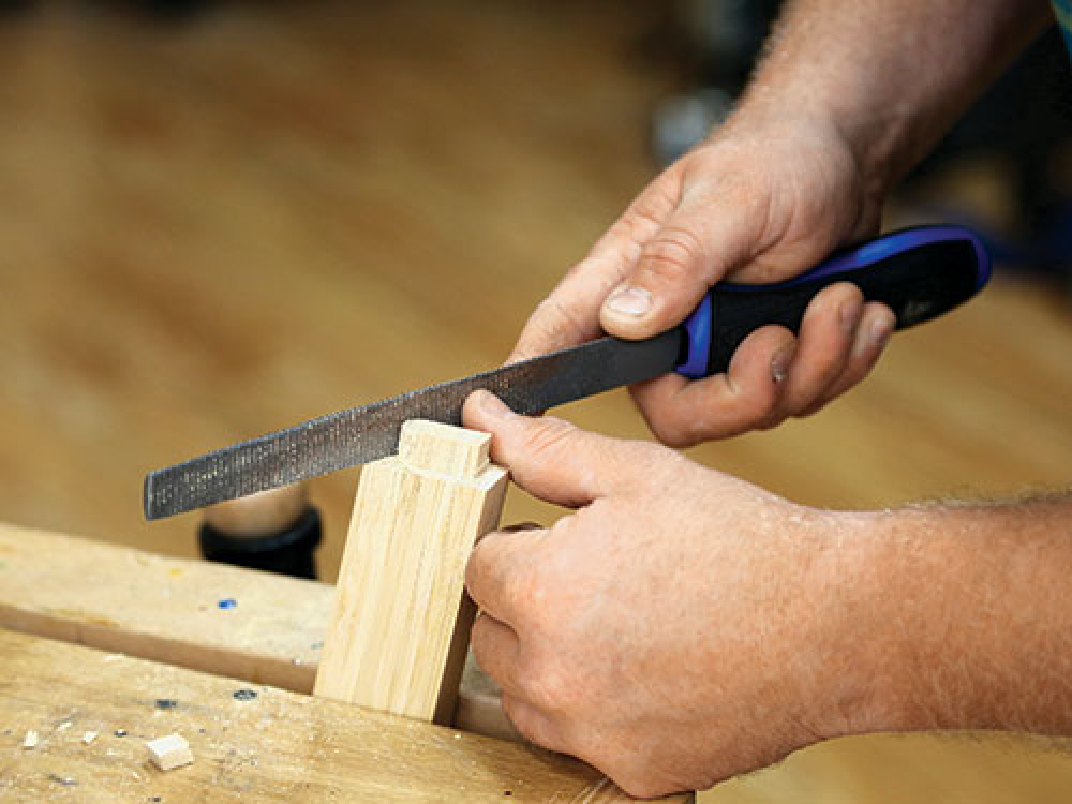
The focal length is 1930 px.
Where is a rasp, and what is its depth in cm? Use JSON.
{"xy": [588, 367], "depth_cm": 69.8}
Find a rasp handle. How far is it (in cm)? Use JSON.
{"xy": [867, 266], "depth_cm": 77.0}
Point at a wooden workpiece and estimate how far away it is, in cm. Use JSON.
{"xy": [410, 573], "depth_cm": 64.3}
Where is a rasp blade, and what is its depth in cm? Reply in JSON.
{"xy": [393, 412], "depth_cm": 64.1}
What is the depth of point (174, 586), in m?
0.71
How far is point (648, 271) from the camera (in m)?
0.72
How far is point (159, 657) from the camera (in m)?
0.69
